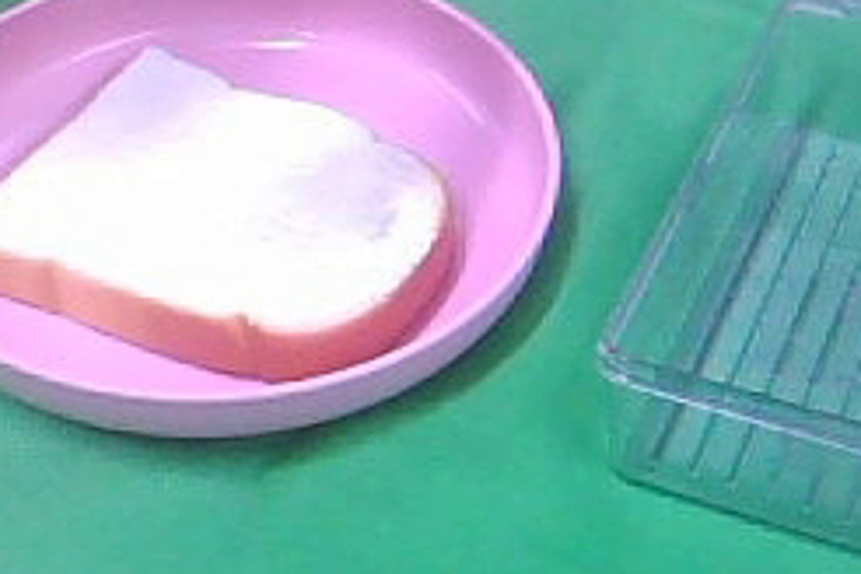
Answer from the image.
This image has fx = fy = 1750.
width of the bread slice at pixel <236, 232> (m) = 0.131
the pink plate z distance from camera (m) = 0.588
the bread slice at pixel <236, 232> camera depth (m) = 0.501
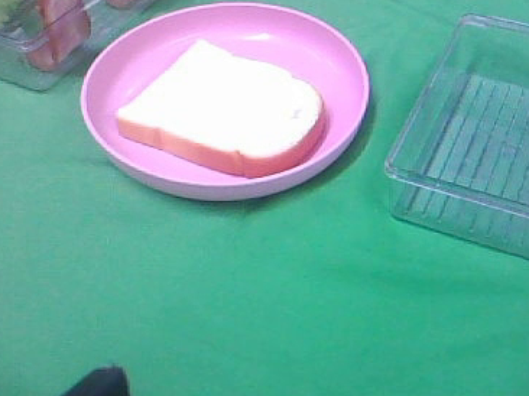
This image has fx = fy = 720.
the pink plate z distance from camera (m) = 0.588
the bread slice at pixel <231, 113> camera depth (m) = 0.503
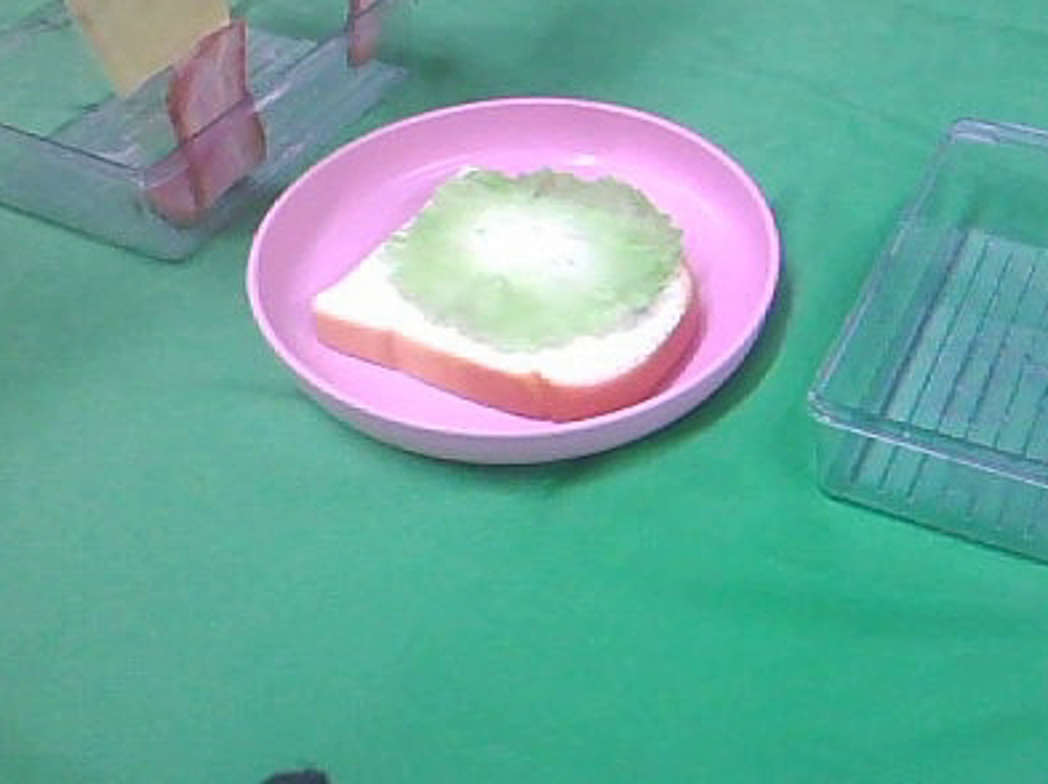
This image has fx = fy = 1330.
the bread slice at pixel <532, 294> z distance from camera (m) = 0.504
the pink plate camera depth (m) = 0.569
